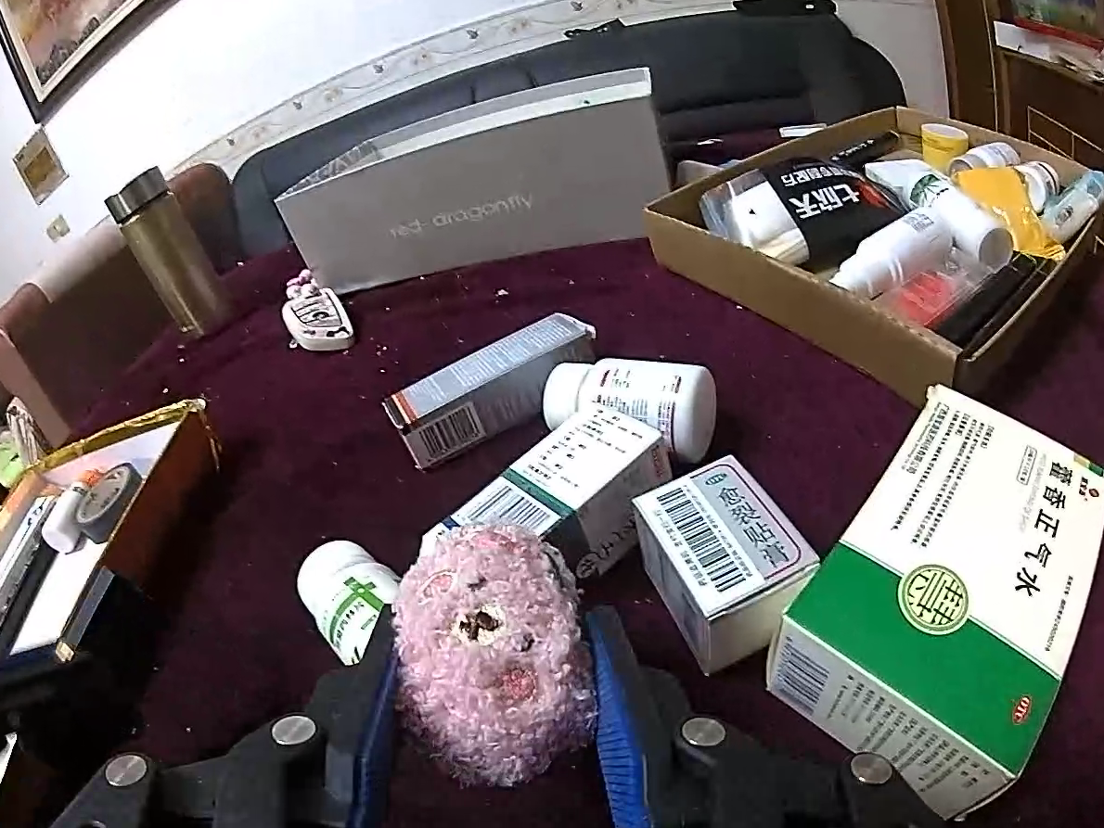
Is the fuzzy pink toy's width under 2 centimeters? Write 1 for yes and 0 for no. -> 0
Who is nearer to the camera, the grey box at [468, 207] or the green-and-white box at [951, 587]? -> green-and-white box
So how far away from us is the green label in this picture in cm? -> 17.5
